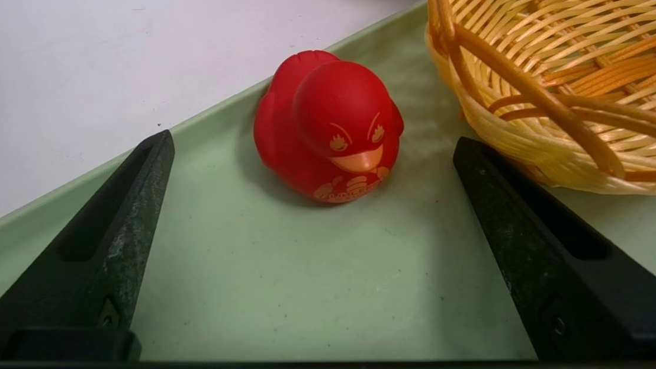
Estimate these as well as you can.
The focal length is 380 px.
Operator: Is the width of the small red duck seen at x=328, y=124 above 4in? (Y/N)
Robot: N
